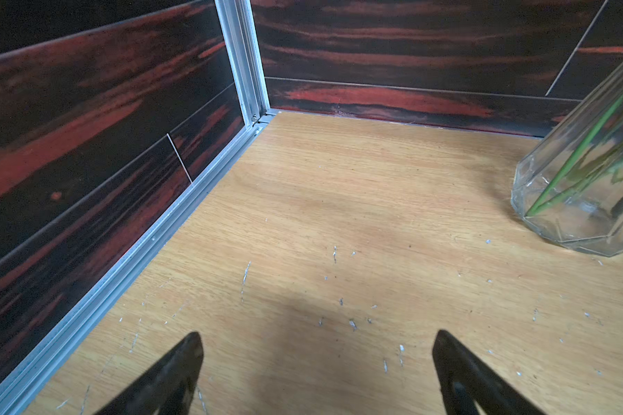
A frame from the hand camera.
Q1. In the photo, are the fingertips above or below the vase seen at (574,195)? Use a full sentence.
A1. The fingertips appear below the vase seen at (574,195) in the photo.

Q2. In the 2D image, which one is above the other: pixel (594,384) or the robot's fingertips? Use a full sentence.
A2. In the 2D image, the robot's fingertips are above pixel (594,384).

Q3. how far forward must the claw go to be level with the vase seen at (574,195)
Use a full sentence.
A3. Looking down the gripper's axis, the fingertips are behind the vase seen at (574,195) by 11.7 centimetres.

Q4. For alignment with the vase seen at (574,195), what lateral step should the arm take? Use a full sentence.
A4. The lateral offset of the vase seen at (574,195) from the gripper fingertips is 21.9 centimetres to the right.

